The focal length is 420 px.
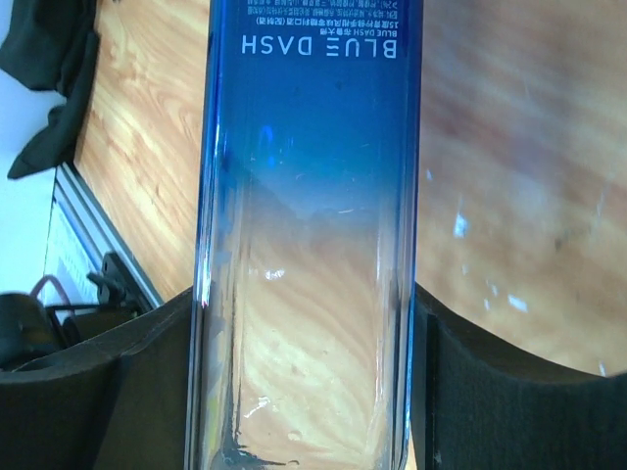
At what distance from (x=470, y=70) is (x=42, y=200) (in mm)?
627

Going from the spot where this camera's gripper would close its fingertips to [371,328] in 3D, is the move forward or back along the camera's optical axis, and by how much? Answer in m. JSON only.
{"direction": "back", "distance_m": 0.040}

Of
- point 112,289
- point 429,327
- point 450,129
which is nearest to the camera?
point 429,327

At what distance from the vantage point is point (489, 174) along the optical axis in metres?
0.182

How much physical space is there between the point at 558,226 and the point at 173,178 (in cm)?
30.7

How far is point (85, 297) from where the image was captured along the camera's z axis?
0.546m

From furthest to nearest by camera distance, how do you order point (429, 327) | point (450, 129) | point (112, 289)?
point (112, 289) → point (450, 129) → point (429, 327)

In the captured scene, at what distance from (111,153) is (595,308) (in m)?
0.466

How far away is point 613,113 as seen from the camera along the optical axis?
0.149 metres

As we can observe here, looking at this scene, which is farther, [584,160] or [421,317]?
[584,160]

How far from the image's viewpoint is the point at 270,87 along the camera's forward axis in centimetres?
11.2

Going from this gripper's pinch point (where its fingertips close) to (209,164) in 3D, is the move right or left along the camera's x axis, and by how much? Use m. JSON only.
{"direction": "left", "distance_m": 0.025}

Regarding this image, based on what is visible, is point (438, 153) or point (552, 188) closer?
point (552, 188)

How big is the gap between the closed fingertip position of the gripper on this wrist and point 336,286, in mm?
40

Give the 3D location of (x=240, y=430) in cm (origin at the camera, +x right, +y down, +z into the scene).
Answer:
(-1.9, 5.1, 10.9)

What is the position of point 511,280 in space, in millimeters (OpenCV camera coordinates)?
(85, 20, 179)

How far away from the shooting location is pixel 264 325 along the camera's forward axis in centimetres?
11.1

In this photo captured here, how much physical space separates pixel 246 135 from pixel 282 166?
1.3cm

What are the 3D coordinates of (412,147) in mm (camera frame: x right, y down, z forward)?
(27, -23, 111)

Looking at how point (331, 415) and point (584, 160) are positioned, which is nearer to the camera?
point (331, 415)

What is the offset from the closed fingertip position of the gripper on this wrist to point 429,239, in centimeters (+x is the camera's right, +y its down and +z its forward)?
(5.9, -1.6, 5.5)

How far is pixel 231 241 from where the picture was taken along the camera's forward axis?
11.2cm

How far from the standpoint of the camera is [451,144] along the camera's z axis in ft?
0.635

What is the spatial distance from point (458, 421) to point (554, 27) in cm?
15.6

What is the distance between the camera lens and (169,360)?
101 mm

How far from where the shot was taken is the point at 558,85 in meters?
0.161

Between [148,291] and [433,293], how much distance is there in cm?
30.9
